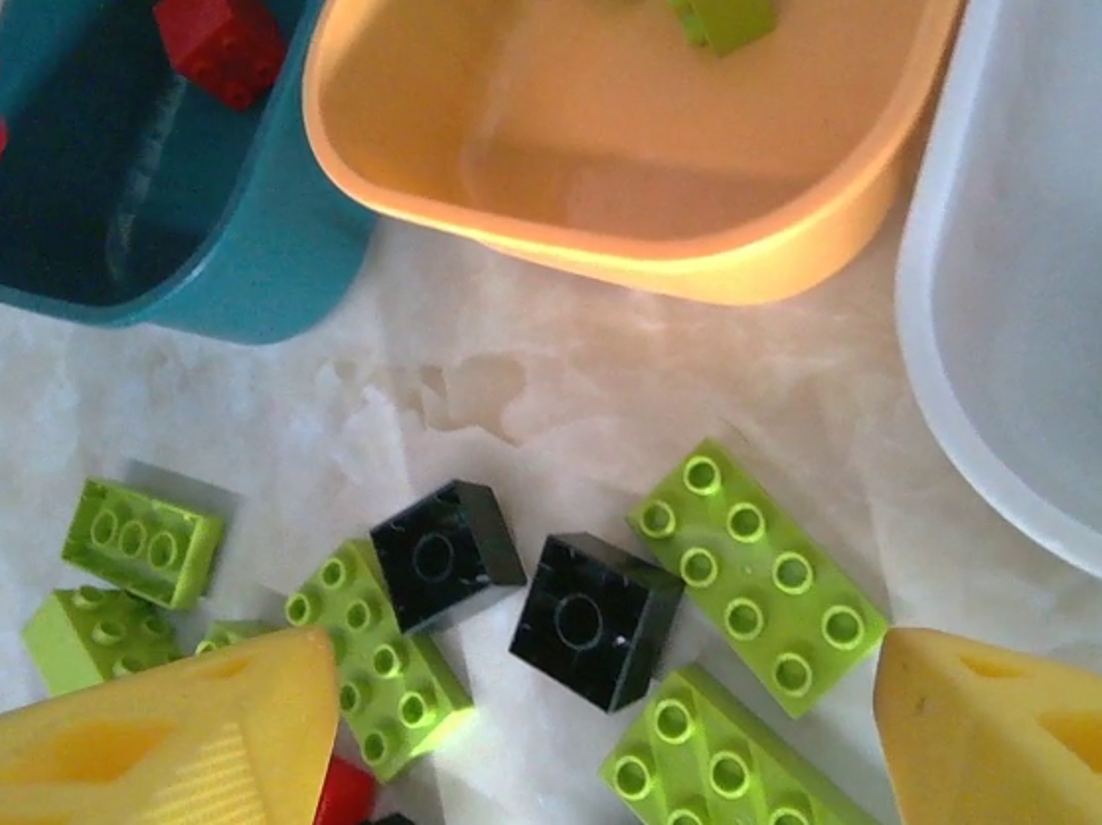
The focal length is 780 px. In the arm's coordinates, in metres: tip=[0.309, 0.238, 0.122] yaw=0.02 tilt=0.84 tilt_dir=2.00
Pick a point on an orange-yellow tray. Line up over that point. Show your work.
Orange-yellow tray: pixel (526, 111)
Where the gripper would land: (778, 641)
Offset right in the picture ≈ -0.072 m
Offset up in the picture ≈ 0.167 m
Picture right, in the arm's axes = (cos(yaw), sin(yaw)) = (cos(0.02), sin(0.02)) = (1.000, 0.020)
Picture up, in the arm's axes = (-sin(yaw), cos(yaw)) = (-0.020, 1.000)
Move = offset right * picture right + offset up * picture up = -0.072 * (1.000, 0.020) + 0.167 * (-0.020, 1.000) = (-0.075, 0.166) m
Target = tip + move = (0.309, 0.238) + (-0.075, 0.166) = (0.234, 0.404) m
Length of the move = sqrt((-0.075)^2 + 0.166^2) = 0.182 m
Already lined up (within 0.02 m)? 0.182 >= 0.02, so no
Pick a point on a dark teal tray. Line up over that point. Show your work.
Dark teal tray: pixel (139, 200)
Where the gripper would land: (778, 641)
Offset right in the picture ≈ -0.259 m
Offset up in the picture ≈ 0.177 m
Picture right, in the arm's axes = (cos(yaw), sin(yaw)) = (cos(0.02), sin(0.02)) = (1.000, 0.020)
Picture up, in the arm's axes = (-sin(yaw), cos(yaw)) = (-0.020, 1.000)
Move = offset right * picture right + offset up * picture up = -0.259 * (1.000, 0.020) + 0.177 * (-0.020, 1.000) = (-0.263, 0.172) m
Target = tip + move = (0.309, 0.238) + (-0.263, 0.172) = (0.046, 0.410) m
Length of the move = sqrt((-0.263)^2 + 0.172^2) = 0.314 m
Already lined up (within 0.02 m)? 0.314 >= 0.02, so no
